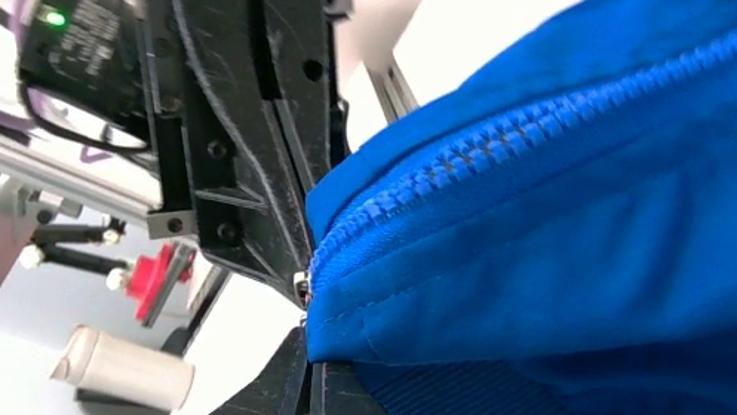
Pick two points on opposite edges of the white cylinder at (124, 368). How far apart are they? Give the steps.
Physical span ~ 8.1 cm
Endpoints: (115, 398), (133, 344)
Apparent span = sqrt((133 - 115)**2 + (398 - 344)**2) = 57 px
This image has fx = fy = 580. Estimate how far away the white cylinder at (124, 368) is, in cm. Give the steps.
Depth = focal length * physical span / apparent span = 580 * 8.1 / 57 = 82.4 cm
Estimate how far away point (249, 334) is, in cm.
72.1
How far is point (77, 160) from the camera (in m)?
0.77
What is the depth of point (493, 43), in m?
0.45
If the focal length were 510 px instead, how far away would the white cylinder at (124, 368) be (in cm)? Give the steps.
Depth = focal length * physical span / apparent span = 510 * 8.1 / 57 = 72.5 cm
